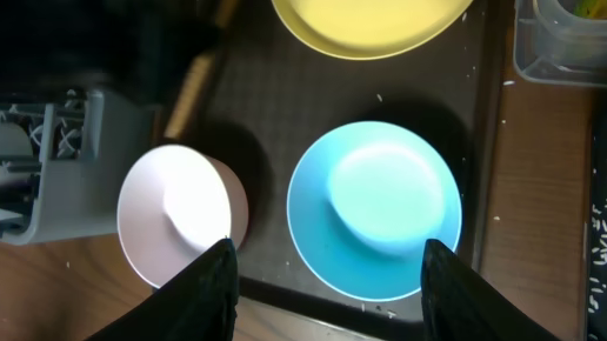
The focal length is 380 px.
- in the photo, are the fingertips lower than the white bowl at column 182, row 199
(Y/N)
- Y.
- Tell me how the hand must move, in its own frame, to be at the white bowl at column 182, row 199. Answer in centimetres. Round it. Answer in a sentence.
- The hand-frame displacement from the fingertips to the white bowl at column 182, row 199 is 14 centimetres to the left, 14 centimetres down and 23 centimetres forward.
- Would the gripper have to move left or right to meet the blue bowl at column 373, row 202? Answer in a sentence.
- To grasp the blue bowl at column 373, row 202, the jaws have to slide right.
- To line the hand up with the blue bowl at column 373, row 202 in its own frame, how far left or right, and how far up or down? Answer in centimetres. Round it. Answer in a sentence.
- Aligning the claw with the blue bowl at column 373, row 202 in gripper coordinates takes 4 centimetres to the right and 10 centimetres down.
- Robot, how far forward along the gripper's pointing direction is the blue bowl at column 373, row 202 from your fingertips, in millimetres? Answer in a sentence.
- The axial distance from the jaws to the blue bowl at column 373, row 202 is 180 millimetres.
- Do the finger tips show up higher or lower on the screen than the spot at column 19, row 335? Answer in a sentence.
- The finger tips are higher in the image.
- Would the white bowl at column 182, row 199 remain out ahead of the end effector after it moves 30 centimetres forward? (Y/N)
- N
